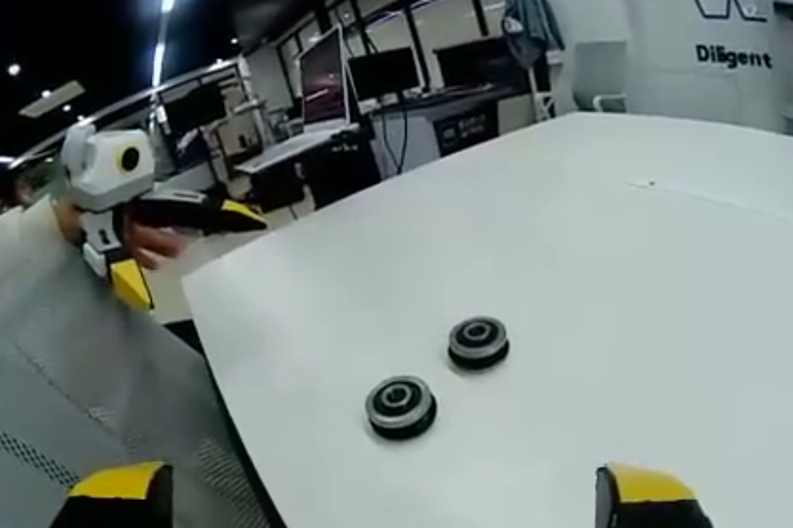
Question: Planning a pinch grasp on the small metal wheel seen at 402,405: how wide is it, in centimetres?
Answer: Approx. 4.1cm

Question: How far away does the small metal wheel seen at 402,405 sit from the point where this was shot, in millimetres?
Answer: Approx. 236mm

